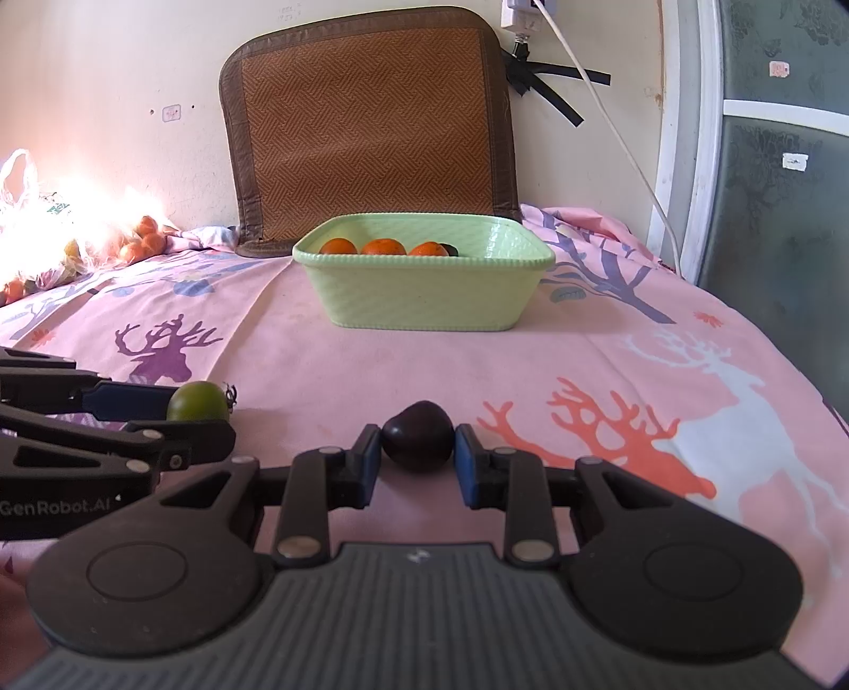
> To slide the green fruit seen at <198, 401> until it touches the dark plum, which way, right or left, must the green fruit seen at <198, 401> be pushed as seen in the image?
Right.
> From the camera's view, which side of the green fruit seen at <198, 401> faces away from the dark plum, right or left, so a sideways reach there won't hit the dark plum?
Left.
